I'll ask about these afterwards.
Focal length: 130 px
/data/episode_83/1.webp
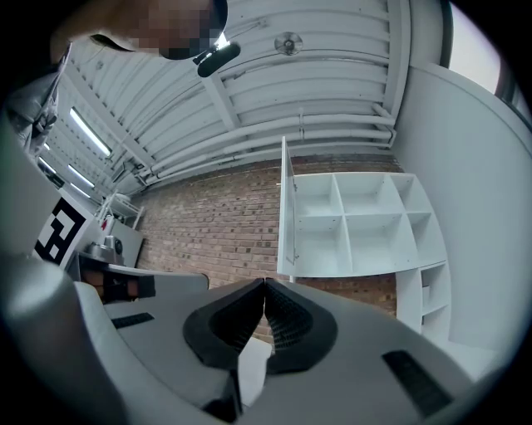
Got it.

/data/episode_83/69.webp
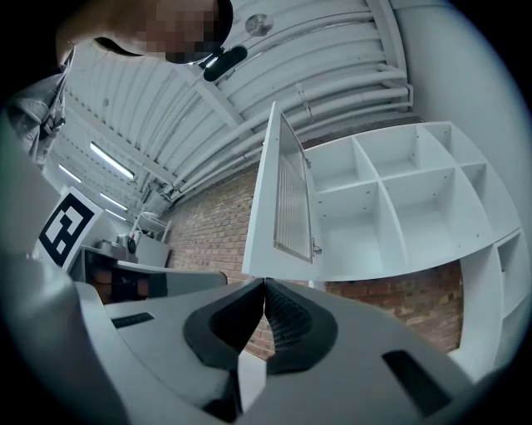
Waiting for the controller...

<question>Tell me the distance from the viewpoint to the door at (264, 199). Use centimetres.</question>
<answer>19</answer>
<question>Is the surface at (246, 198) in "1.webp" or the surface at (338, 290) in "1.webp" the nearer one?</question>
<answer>surface at (338, 290) in "1.webp"</answer>
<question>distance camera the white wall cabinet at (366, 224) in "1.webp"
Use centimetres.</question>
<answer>70</answer>
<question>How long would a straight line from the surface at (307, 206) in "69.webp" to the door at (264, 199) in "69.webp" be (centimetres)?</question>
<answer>27</answer>
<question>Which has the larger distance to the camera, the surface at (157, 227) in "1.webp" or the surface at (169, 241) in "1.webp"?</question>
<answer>surface at (157, 227) in "1.webp"</answer>
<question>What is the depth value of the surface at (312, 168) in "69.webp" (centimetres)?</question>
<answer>73</answer>
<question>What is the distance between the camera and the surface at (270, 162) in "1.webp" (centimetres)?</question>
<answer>145</answer>
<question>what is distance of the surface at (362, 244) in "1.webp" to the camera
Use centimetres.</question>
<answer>74</answer>
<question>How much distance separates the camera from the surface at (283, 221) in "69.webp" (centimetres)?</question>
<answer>24</answer>
